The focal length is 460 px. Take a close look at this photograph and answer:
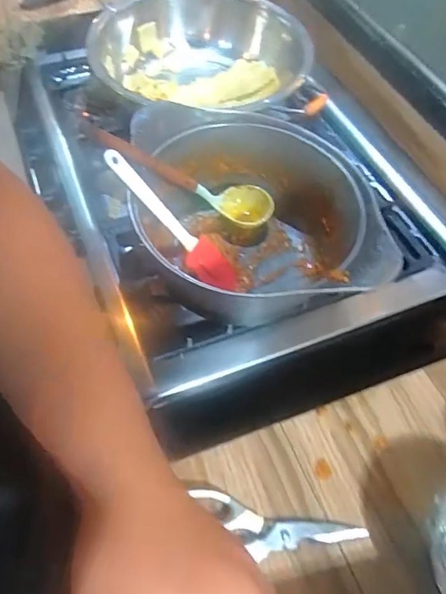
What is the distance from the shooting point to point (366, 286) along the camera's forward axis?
51.0 centimetres

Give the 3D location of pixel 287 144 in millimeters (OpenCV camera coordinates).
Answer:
(86, -219, 659)

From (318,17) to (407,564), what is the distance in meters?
0.982

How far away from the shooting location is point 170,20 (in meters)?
0.868

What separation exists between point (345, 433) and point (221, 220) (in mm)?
341

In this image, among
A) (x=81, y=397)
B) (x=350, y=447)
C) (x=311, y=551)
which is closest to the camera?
(x=81, y=397)

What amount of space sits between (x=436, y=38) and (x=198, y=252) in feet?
4.102

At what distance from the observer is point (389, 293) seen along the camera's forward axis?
2.413 ft

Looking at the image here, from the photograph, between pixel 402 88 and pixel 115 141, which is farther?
pixel 402 88

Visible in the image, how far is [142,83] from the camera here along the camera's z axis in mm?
820

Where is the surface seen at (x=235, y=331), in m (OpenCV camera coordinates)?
(0.013, 0.045, 0.654)

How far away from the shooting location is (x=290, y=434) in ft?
1.781

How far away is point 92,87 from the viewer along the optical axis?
862 millimetres

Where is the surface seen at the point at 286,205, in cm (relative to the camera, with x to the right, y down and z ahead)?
(9.3, -14.5, 72.7)

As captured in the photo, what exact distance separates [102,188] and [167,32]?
1.181 ft

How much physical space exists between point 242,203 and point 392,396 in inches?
13.08

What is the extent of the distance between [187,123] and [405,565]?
1.899 feet

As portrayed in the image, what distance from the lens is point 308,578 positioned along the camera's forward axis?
476 millimetres

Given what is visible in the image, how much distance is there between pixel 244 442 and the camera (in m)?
0.529

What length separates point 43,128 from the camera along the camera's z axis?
874 mm

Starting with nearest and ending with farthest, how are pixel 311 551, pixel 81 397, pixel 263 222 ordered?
pixel 81 397 → pixel 311 551 → pixel 263 222

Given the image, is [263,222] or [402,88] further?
[402,88]

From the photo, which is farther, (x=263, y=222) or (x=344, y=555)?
(x=263, y=222)
